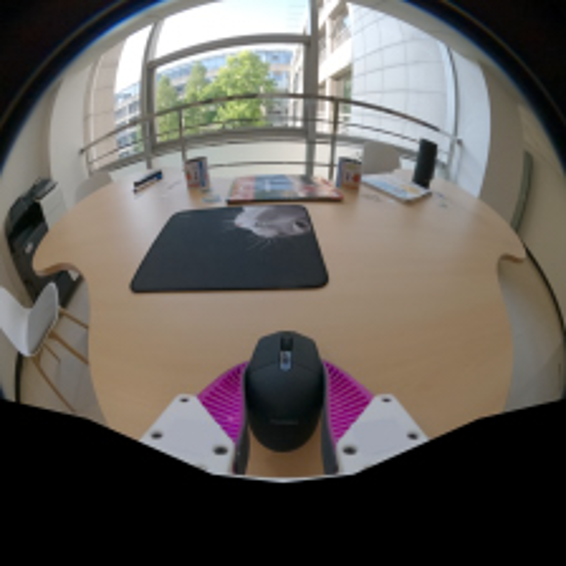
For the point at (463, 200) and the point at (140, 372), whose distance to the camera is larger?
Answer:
The point at (463, 200)
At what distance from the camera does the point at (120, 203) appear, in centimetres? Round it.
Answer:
About 56 centimetres
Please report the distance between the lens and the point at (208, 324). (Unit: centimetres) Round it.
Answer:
About 24 centimetres
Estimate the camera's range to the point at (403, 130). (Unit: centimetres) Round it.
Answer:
About 144 centimetres
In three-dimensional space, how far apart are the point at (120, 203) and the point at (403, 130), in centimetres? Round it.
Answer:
About 220 centimetres
